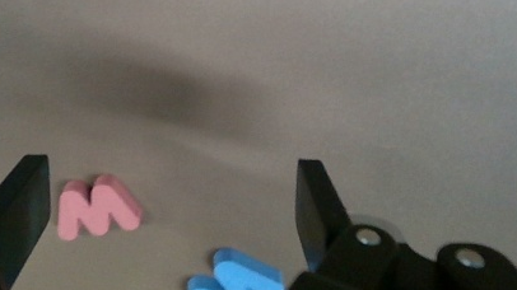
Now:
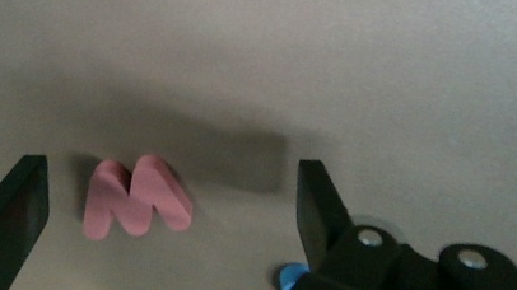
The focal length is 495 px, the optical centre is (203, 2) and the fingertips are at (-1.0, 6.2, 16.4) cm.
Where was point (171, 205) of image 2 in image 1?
[123, 212]
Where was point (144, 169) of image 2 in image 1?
[102, 186]
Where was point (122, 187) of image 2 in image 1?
[86, 201]
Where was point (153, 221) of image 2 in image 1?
[110, 224]
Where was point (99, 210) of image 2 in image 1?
[69, 218]
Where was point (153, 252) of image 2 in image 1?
[111, 247]
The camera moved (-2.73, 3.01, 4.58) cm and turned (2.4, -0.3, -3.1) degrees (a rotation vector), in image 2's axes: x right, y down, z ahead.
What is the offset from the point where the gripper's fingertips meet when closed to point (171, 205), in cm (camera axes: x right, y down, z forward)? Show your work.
Same point in image 1: (123, 212)
Lens distortion: small
With the camera's turn undone = (123, 212) rotated by (-2.4, 0.3, 3.1) degrees = (112, 232)
Shift in x = 112 - 171 = -59 px
Pixels from centre = 112 - 203 = -91 px
Depth = (focal length × move right - pixels from centre × move ahead) / shift = (495 × (-2.73) - (-91) × 4.58) / (-59) = (-1351.35 - (-416.78)) / (-59) = -934.57 / (-59) = 15.8 cm
Right of the camera = (x - centre x) × depth / focal length = (171 - 203) × 15.8 / 495 = -1.0 cm
Down from the camera = (y - centre y) × depth / focal length = (205 - 2) × 15.8 / 495 = 6.5 cm
From the fingertips = (right, down, depth) - fingertips = (-1.0, 6.5, 15.8) - (-1.0, 6.2, 16.4) = (0.0, 0.3, -0.6) cm
Is that point where the fingertips would close? yes
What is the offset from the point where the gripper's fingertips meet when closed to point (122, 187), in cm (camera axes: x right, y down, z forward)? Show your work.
Same point in image 1: (86, 201)
Lens distortion: small
With the camera's turn undone = (86, 201) rotated by (-2.4, 0.3, 3.1) degrees = (75, 219)
Shift in x = 75 - 122 = -47 px
Pixels from centre = 75 - 203 = -128 px
Depth = (focal length × move right - pixels from centre × move ahead) / shift = (495 × (-2.73) - (-128) × 4.58) / (-47) = (-1351.35 - (-586.24)) / (-47) = -765.11 / (-47) = 16.3 cm
Right of the camera = (x - centre x) × depth / focal length = (122 - 203) × 16.3 / 495 = -2.7 cm
Down from the camera = (y - centre y) × depth / focal length = (187 - 2) × 16.3 / 495 = 6.1 cm
From the fingertips = (right, down, depth) - fingertips = (-2.7, 6.1, 16.3) - (-1.0, 6.2, 16.4) = (-1.7, -0.1, -0.1) cm
Is that point where the fingertips would close? yes
